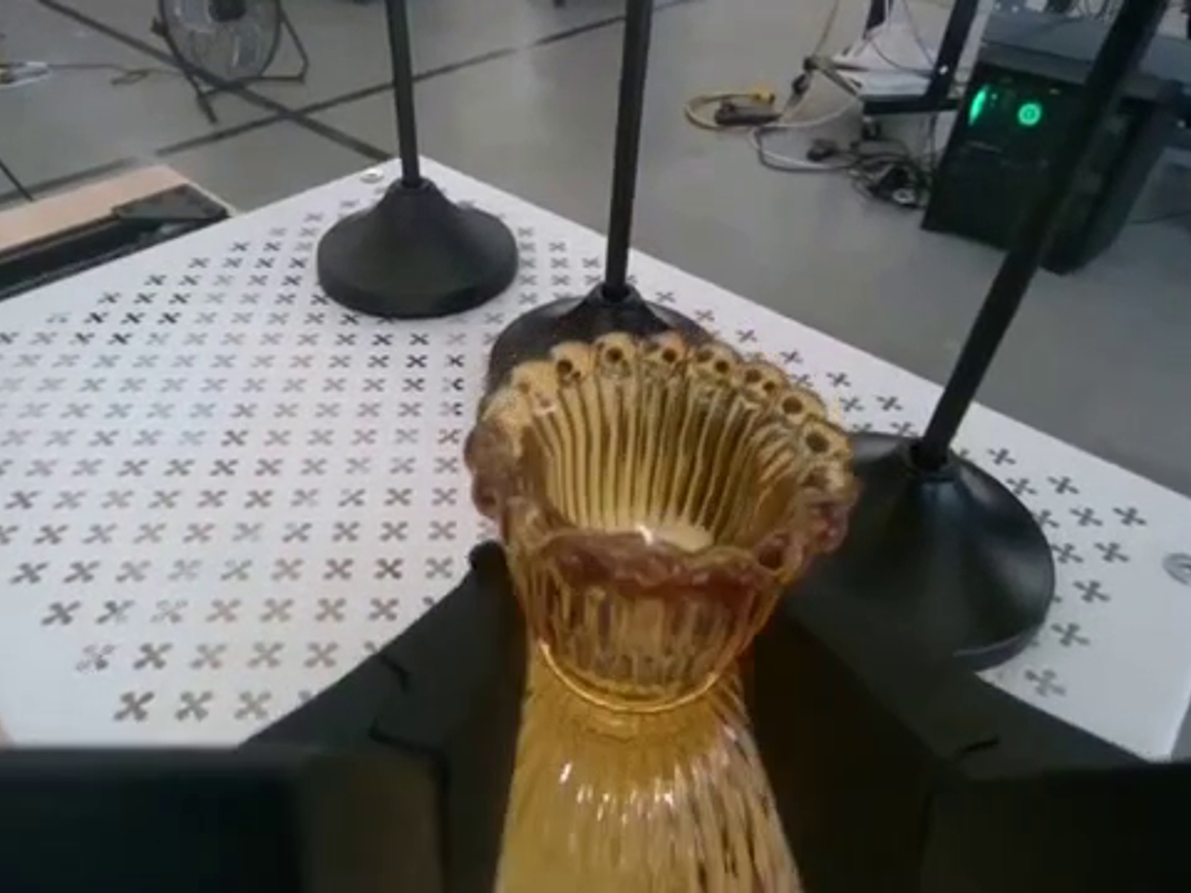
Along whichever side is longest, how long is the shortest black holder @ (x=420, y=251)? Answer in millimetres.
64
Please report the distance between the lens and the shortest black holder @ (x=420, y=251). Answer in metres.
0.253
